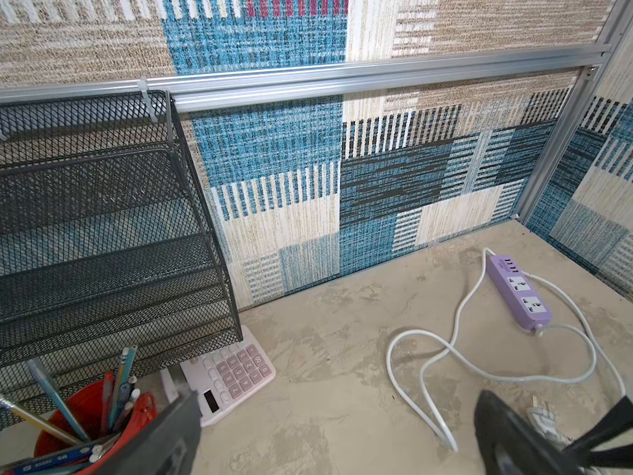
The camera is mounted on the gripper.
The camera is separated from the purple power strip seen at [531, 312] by 53 cm.
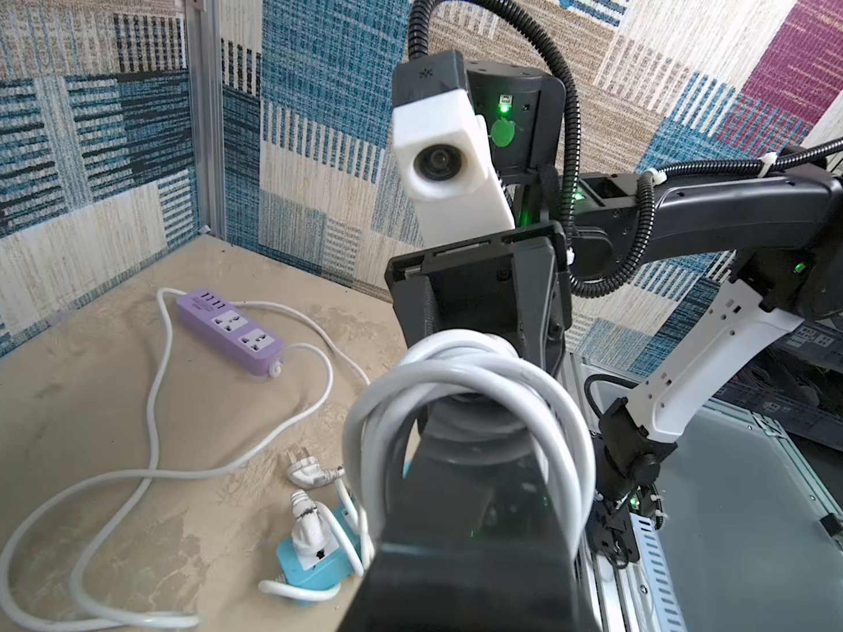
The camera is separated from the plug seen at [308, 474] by 43 cm.
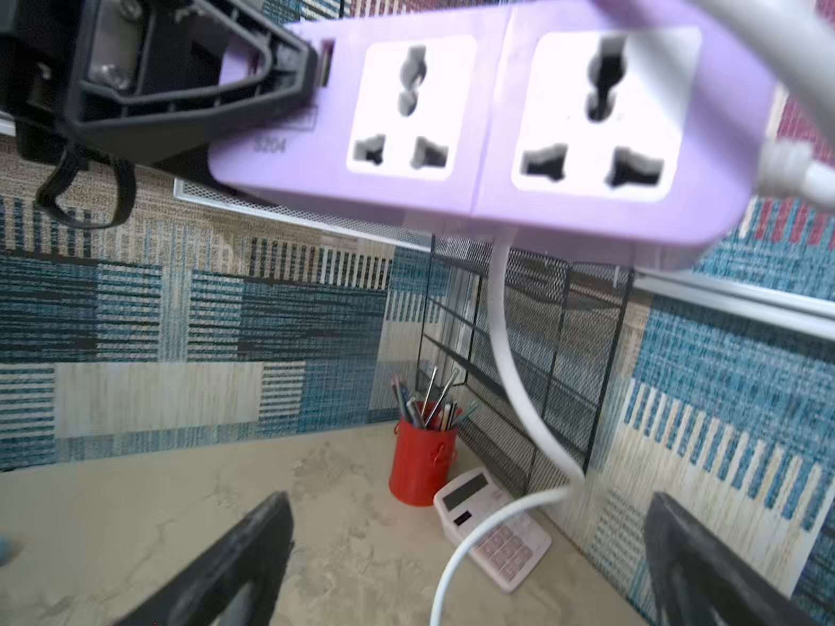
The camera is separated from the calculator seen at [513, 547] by 48 cm.
